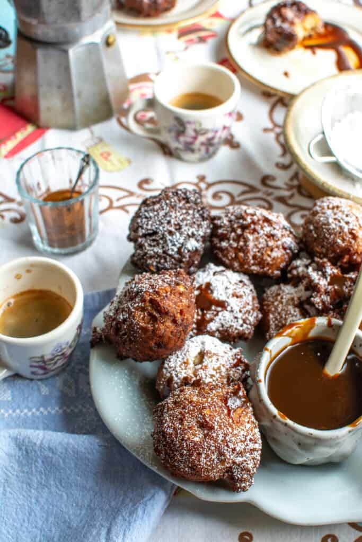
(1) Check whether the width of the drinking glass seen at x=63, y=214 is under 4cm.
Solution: nope
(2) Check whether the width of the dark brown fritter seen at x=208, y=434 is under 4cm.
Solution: nope
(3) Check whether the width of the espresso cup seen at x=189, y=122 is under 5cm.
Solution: nope
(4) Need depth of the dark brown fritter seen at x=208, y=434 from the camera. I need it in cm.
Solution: around 51.2cm
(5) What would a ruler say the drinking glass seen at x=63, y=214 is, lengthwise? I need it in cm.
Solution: around 7.8cm
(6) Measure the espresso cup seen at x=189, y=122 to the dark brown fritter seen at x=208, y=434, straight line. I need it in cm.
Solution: around 27.2cm
